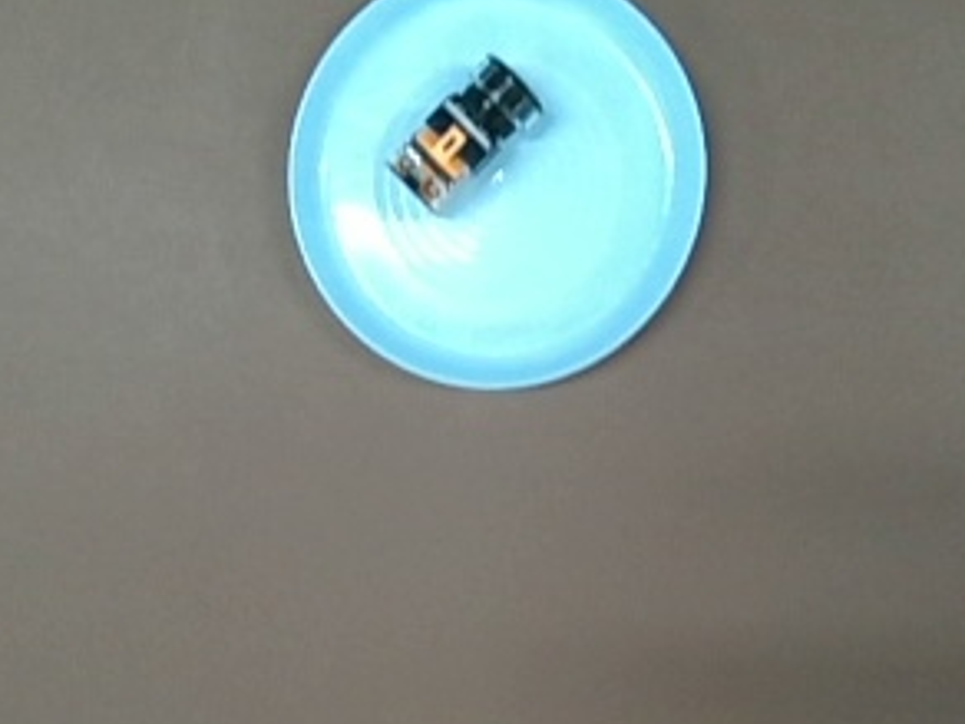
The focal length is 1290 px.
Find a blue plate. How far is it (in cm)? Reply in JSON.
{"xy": [556, 252], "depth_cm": 58.3}
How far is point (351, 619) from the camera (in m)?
0.63
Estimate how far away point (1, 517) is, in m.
0.64
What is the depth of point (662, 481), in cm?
60.2
